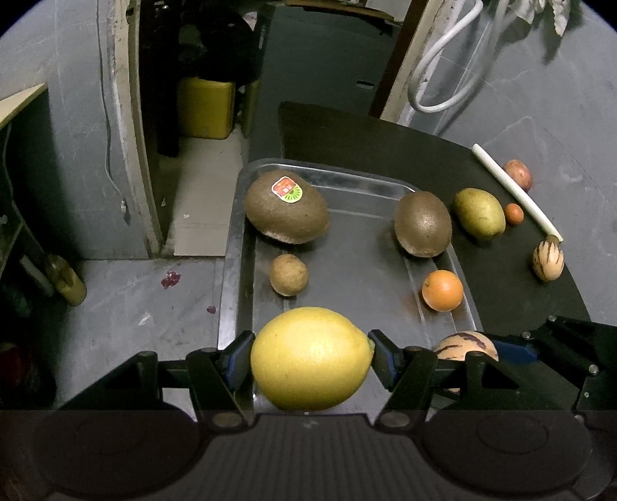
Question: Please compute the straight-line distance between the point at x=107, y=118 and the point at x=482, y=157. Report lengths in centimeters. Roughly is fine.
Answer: 87

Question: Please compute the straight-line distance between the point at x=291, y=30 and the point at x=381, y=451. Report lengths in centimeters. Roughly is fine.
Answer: 107

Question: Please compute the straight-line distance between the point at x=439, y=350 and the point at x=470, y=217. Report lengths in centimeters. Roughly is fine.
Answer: 18

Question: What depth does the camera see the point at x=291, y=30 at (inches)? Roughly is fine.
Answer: 28

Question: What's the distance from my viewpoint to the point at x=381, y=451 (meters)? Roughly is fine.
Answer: 0.05

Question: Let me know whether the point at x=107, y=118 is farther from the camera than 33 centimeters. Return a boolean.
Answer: true

